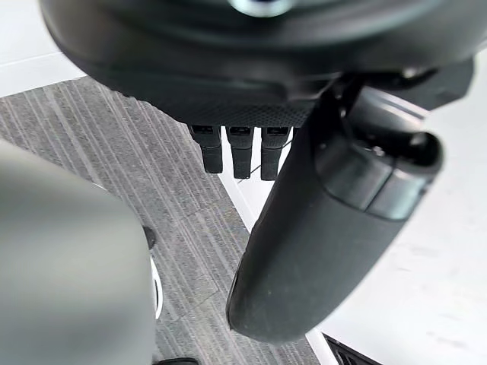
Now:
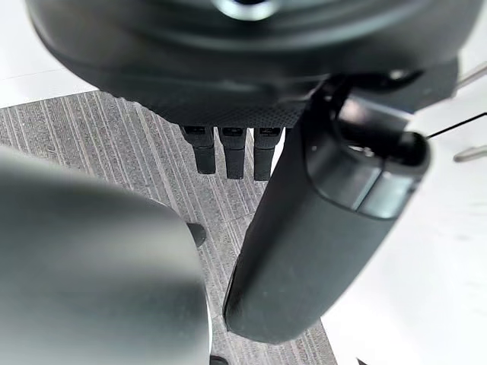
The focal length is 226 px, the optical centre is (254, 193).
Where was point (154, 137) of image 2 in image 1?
[79, 140]
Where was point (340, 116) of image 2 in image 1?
moved
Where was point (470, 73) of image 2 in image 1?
hidden
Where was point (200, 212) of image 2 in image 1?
[143, 215]
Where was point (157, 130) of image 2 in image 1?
[82, 132]
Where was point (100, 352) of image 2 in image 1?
out of view
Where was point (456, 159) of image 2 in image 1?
hidden
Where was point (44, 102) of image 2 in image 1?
out of view
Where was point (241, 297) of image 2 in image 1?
on the gripper
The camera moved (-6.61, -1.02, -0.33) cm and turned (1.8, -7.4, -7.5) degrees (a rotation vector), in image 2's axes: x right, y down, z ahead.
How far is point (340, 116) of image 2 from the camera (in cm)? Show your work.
In image 1: it moved, so can't triangulate
Depth by eye ~ 4.6 cm
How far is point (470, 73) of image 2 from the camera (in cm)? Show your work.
In image 1: hidden, so can't triangulate
Depth by eye ~ 19.8 cm
